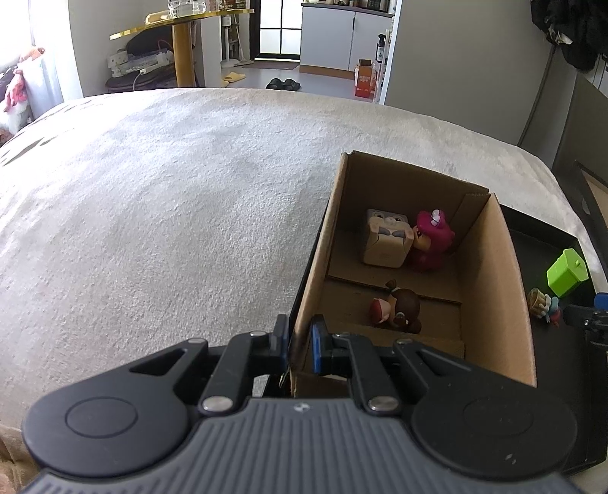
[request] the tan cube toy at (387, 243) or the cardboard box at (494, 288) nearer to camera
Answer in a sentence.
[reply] The closer one is the cardboard box.
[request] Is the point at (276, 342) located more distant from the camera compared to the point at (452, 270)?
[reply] no
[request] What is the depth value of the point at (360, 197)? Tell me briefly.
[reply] 0.271 meters or so.
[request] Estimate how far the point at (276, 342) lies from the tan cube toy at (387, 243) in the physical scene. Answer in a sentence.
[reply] They're about 0.174 meters apart.
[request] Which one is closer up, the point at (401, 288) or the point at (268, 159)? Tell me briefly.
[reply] Going with the point at (401, 288).
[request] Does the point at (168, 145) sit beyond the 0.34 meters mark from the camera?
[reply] yes
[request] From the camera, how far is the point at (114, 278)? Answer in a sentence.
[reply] The camera is 0.264 meters from the point at (114, 278).
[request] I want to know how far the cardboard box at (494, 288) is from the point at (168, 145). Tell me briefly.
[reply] Just about 0.535 meters.
